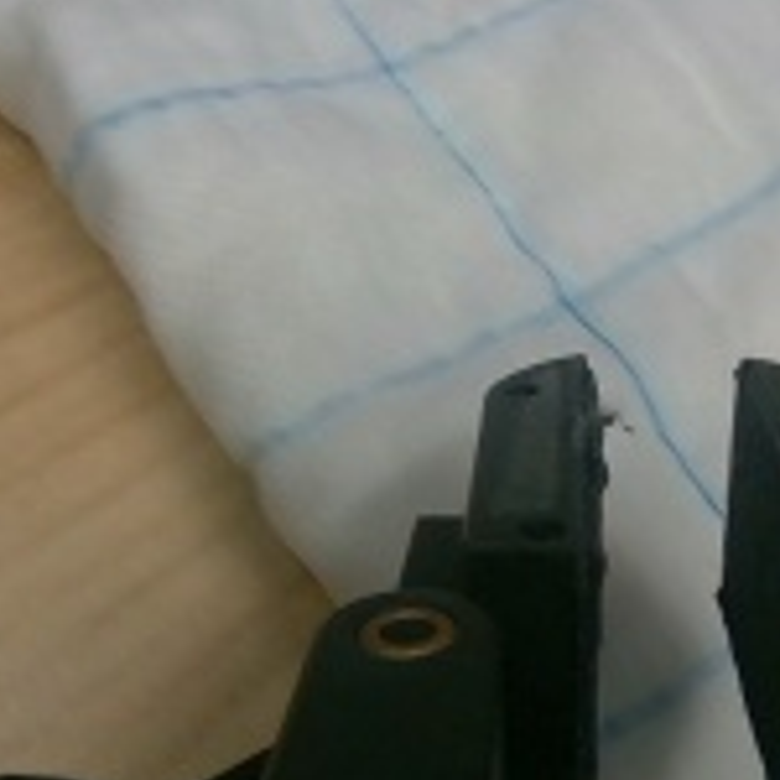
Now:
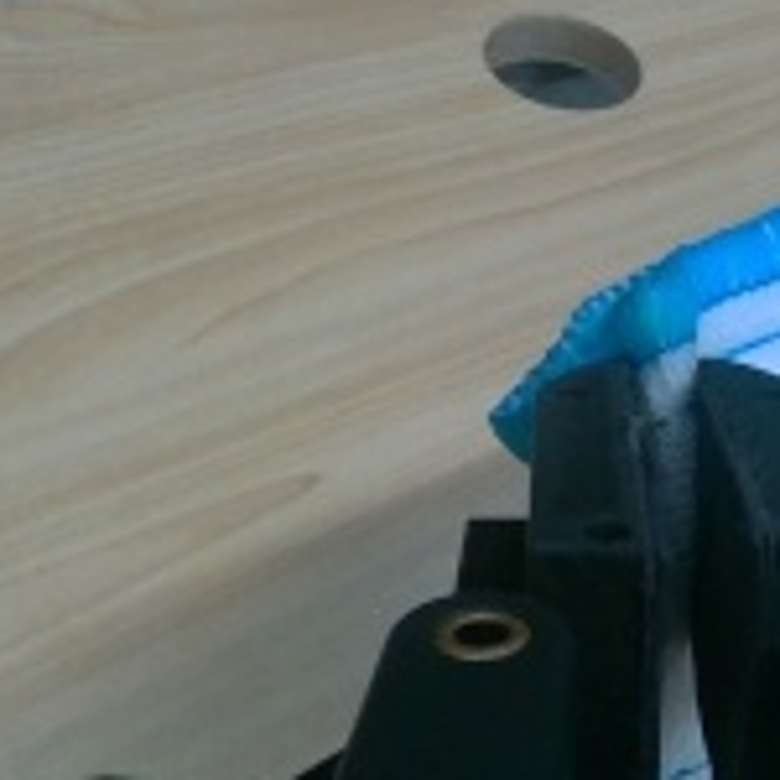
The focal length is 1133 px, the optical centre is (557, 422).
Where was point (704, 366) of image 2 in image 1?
moved
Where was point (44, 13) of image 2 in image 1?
out of view
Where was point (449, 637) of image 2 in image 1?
on the gripper
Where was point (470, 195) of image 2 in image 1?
out of view
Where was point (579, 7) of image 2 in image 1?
out of view
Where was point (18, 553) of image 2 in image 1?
out of view
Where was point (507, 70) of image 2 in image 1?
out of view
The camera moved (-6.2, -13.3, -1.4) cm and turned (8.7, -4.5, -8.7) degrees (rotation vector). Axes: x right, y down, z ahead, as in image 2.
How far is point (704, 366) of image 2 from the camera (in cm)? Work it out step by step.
In image 1: it moved, so can't triangulate
Estimated depth ≈ 10.1 cm
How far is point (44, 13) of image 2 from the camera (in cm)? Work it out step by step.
In image 1: out of view, so can't triangulate
Estimated depth ≈ 32.2 cm
